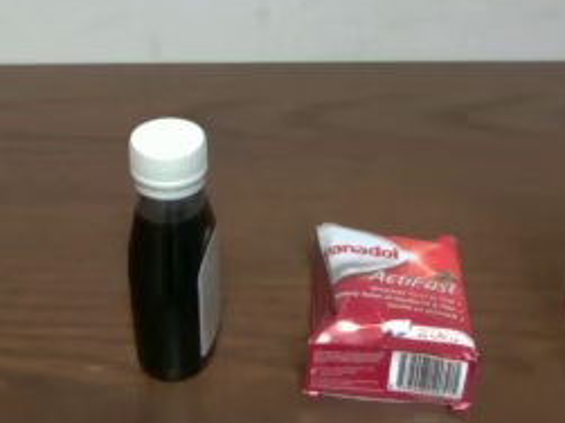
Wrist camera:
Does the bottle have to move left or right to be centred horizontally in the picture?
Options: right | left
right

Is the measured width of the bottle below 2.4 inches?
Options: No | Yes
Yes

